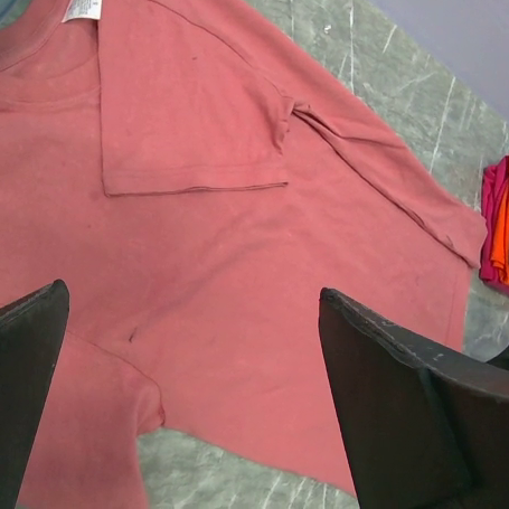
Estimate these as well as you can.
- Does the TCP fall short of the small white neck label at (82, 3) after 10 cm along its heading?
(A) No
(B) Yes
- (B) Yes
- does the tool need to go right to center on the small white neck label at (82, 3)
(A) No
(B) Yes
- (A) No
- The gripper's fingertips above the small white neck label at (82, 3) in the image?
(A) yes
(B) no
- (B) no
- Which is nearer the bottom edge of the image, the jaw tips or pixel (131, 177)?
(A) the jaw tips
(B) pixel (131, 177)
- (A) the jaw tips
